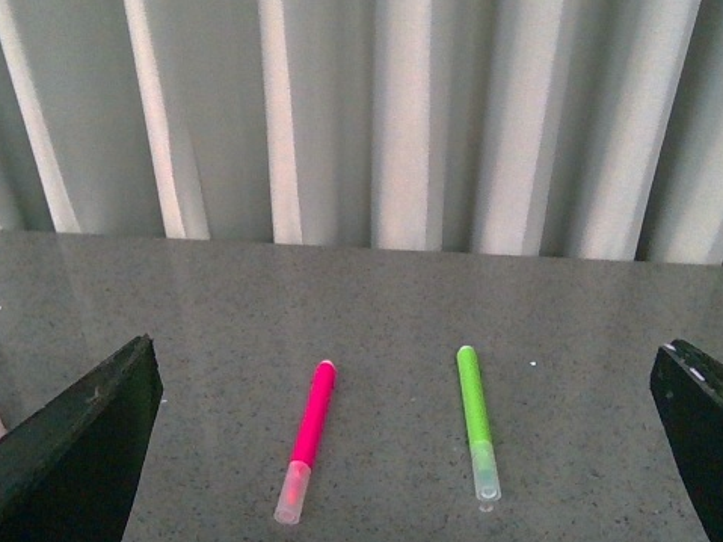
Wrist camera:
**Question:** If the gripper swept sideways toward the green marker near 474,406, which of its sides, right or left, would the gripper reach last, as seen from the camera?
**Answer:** right

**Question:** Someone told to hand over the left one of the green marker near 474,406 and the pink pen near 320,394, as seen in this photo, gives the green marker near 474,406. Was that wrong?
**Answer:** yes

